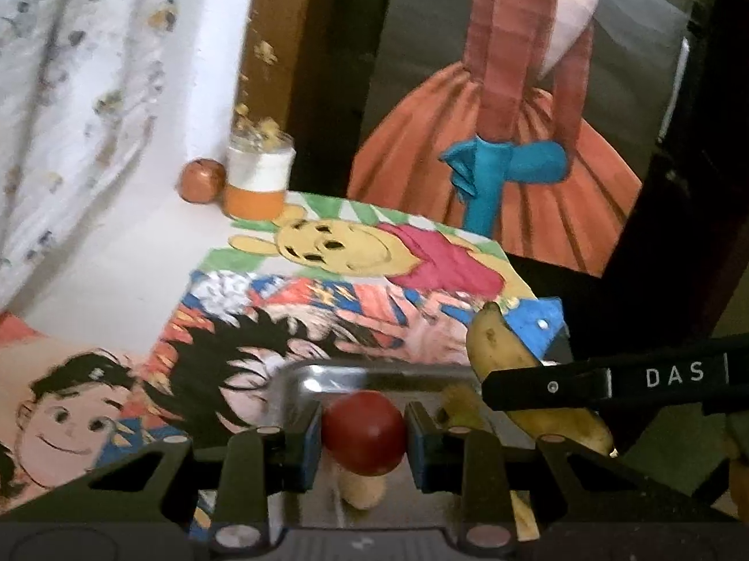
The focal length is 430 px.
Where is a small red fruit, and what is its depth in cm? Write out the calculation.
Position in the image: (364, 433)
Opposite edges: (363, 390), (363, 475)
Span in the image = 475 − 390 = 85 px
Actual span ≈ 2.8 cm
Distance from the camera = focal length × actual span / span in the image = 430 × 2.8 / 85 = 14.2 cm
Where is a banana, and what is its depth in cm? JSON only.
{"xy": [492, 342], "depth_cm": 21.3}
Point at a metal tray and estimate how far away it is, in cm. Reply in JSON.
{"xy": [303, 383], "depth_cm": 29.6}
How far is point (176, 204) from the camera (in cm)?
51.7
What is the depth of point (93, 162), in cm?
30.2
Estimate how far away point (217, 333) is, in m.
0.332
